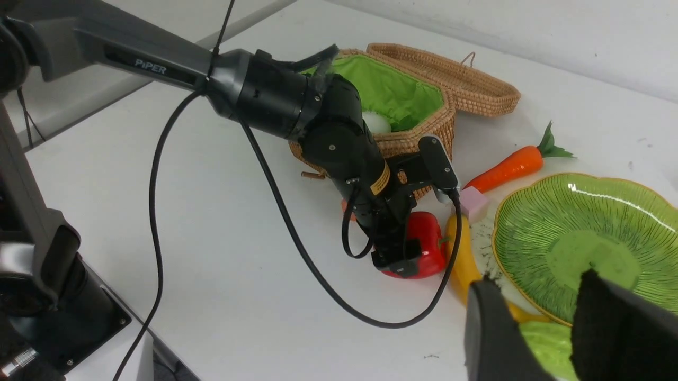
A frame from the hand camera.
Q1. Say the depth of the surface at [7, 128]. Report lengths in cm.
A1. From the viewpoint of this photo, the surface at [7, 128] is 39.9cm away.

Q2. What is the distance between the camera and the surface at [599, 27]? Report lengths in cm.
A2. From where the picture was taken, the surface at [599, 27] is about 82.2cm away.

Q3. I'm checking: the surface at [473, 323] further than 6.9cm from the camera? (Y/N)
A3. Y

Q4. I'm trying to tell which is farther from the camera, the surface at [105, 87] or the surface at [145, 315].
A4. Of the surface at [105, 87] and the surface at [145, 315], the one farther from the camera is the surface at [105, 87].

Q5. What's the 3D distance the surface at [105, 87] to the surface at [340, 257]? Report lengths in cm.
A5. The surface at [105, 87] and the surface at [340, 257] are 75.2cm apart.

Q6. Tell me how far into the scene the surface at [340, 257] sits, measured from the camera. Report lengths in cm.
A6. The depth at the surface at [340, 257] is 64.8cm.

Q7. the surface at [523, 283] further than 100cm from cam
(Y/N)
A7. N

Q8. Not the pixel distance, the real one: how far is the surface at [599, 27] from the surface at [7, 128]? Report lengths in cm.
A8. The real-world distance between the surface at [599, 27] and the surface at [7, 128] is approximately 85.8cm.

